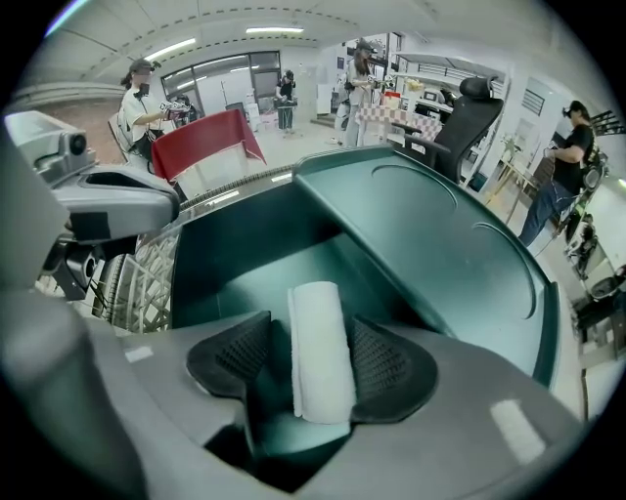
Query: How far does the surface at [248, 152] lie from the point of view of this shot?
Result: 91.6 centimetres
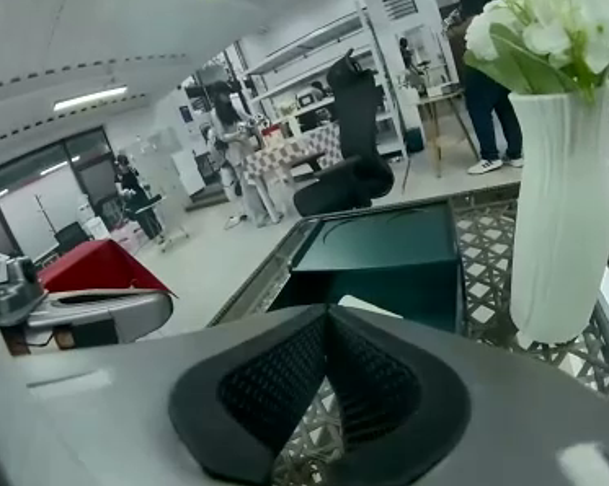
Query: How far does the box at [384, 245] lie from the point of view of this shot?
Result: 33.2 centimetres
